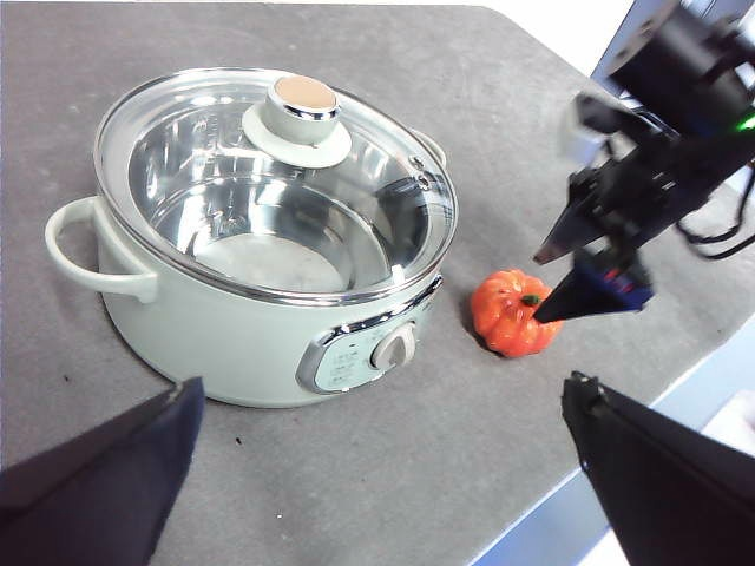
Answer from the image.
Question: What's the end-to-end length of the lid seen at <261, 179>? [millimeters] Just the number.
Answer: 236

Question: How far is the lid seen at <261, 179> from me, looking through this camera? [millimeters] Just the number.
Answer: 465

